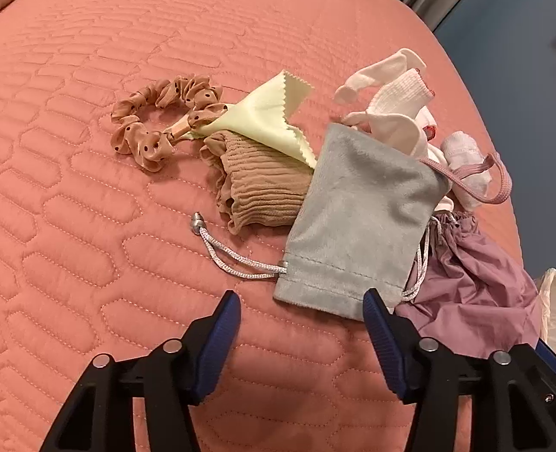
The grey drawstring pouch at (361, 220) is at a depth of 0.13 m.
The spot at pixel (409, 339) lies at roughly 0.07 m from the camera.
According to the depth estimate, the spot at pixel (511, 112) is 0.68 m from the camera.
